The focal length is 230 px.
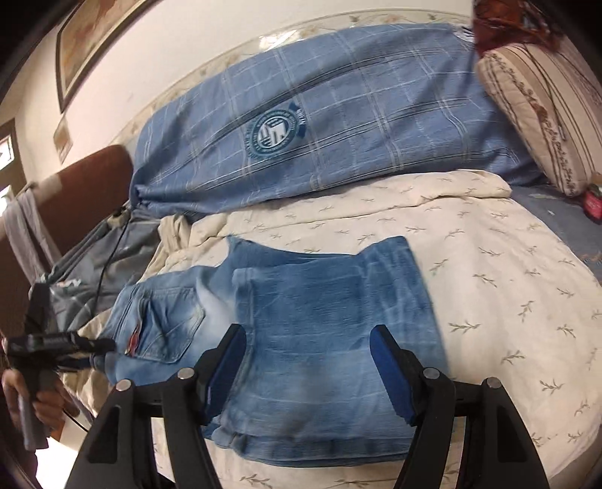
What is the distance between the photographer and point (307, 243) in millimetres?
333

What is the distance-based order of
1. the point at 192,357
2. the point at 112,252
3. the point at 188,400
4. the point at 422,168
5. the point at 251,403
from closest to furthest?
the point at 188,400
the point at 251,403
the point at 192,357
the point at 422,168
the point at 112,252

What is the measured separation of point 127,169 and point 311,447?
131.1cm

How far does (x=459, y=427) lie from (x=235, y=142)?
2.084 ft

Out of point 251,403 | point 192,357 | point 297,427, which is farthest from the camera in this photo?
point 192,357

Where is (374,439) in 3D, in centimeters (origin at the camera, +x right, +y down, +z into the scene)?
(4.3, 10.8, 10.8)

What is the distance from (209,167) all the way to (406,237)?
49.7cm

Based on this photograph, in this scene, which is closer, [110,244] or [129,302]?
[129,302]

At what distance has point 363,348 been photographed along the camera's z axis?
16.6 cm

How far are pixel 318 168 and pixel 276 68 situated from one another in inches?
11.78

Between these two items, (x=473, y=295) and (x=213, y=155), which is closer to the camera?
(x=473, y=295)

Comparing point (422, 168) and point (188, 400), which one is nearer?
point (188, 400)

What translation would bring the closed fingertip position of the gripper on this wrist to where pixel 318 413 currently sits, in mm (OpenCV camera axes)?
(8, 67, 8)

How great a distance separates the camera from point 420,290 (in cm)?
17.3

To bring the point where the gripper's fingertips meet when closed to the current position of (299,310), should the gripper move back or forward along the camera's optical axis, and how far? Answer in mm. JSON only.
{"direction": "forward", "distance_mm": 66}

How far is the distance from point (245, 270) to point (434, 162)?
0.39 m

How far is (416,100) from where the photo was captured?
0.35m

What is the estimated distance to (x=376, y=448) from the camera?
10.4 centimetres

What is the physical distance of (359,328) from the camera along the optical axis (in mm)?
177

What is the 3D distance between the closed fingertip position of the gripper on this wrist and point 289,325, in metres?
0.07

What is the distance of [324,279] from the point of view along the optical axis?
0.20 m

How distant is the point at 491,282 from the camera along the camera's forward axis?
0.16 metres

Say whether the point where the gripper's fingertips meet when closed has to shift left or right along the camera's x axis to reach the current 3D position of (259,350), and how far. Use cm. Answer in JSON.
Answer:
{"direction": "left", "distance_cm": 4.2}

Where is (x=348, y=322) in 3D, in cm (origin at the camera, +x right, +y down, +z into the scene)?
(3.6, 4.7, 18.4)

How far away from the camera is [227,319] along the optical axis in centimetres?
22.3

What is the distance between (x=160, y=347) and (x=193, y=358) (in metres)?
0.05

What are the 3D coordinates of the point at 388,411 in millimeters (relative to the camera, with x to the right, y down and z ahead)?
(54, 96, 121)
